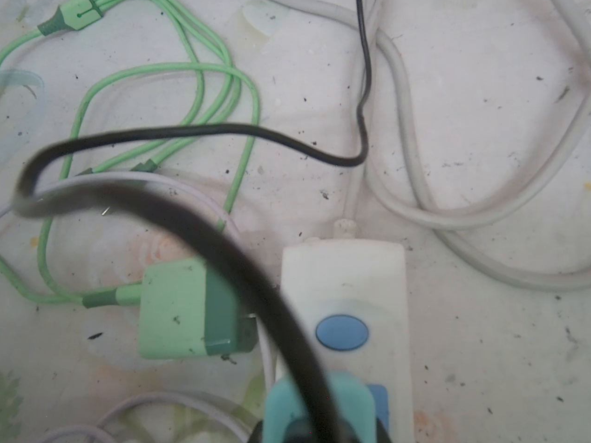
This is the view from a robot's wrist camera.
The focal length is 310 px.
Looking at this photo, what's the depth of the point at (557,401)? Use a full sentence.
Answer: Relative to the camera, the point at (557,401) sits at a depth of 11.2 cm.
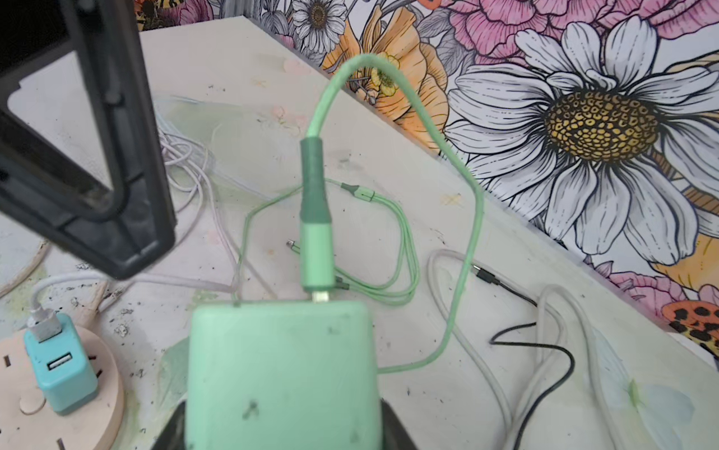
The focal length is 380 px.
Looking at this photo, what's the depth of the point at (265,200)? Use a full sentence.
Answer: Relative to the camera, the point at (265,200) sits at a depth of 41.9 cm.
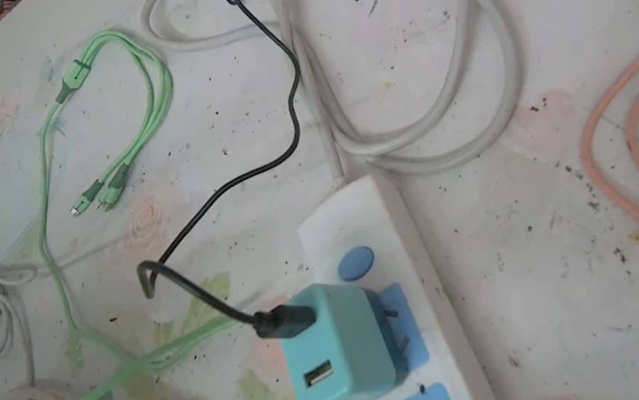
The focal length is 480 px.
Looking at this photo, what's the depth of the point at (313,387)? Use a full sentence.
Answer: Relative to the camera, the point at (313,387) sits at a depth of 17.5 cm.
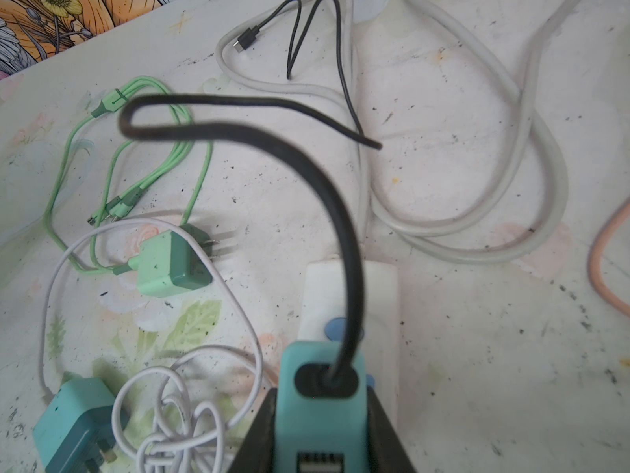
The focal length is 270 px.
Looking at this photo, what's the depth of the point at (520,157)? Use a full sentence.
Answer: Relative to the camera, the point at (520,157) sits at a depth of 15.1 cm.
